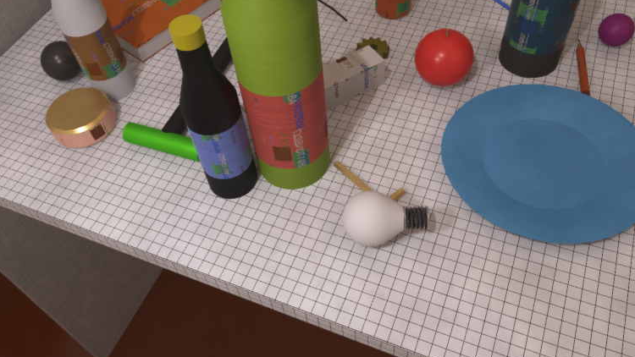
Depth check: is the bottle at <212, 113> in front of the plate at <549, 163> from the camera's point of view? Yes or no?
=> yes
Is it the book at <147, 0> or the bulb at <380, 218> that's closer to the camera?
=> the bulb
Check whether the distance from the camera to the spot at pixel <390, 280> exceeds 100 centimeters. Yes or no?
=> no
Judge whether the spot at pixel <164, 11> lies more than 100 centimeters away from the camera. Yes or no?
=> no
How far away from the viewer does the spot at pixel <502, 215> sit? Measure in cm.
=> 61.2 centimeters
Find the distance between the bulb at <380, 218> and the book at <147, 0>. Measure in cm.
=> 54.5 centimeters
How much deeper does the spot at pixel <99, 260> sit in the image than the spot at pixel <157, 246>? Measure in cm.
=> 62.1 centimeters
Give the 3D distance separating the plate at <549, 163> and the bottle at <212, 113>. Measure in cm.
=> 38.8 centimeters
